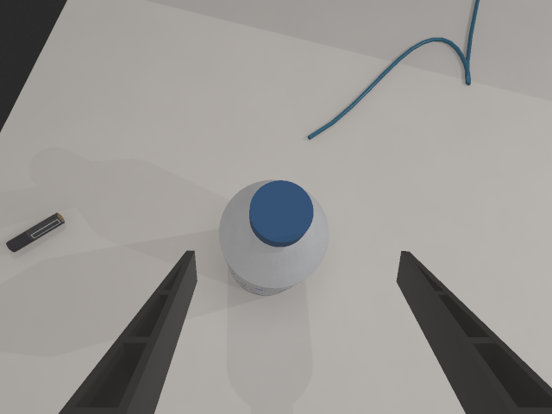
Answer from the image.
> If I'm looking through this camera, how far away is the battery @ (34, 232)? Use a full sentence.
In camera coordinates, the battery @ (34, 232) has a depth of 29.7 cm.
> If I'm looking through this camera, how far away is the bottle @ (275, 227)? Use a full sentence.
In camera coordinates, the bottle @ (275, 227) has a depth of 16.7 cm.
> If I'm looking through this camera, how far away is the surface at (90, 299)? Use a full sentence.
In camera coordinates, the surface at (90, 299) has a depth of 29.6 cm.
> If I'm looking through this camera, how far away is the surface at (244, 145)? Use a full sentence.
In camera coordinates, the surface at (244, 145) has a depth of 34.4 cm.
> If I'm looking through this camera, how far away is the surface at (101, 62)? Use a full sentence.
In camera coordinates, the surface at (101, 62) has a depth of 35.7 cm.
